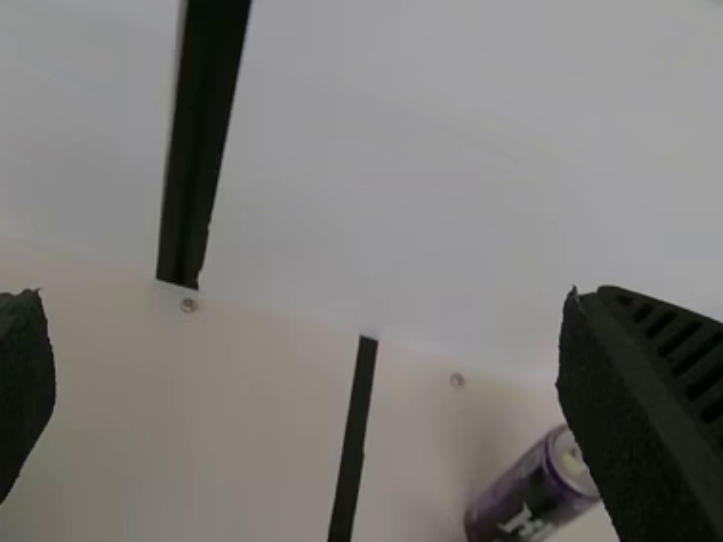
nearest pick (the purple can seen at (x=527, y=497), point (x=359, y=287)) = the purple can seen at (x=527, y=497)
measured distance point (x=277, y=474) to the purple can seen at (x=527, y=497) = 19.9 centimeters
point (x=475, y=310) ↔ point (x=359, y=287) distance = 10.3 centimeters
